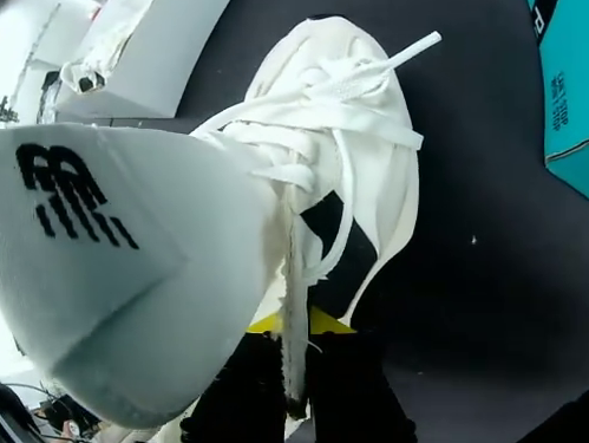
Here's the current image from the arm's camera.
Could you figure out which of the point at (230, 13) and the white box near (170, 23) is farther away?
the point at (230, 13)

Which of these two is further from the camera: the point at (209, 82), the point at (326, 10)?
the point at (209, 82)

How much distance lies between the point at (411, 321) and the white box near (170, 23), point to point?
35.8 cm

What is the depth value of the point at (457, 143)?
14.2 cm

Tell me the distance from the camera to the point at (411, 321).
15.3 cm

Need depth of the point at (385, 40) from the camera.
15.9 cm

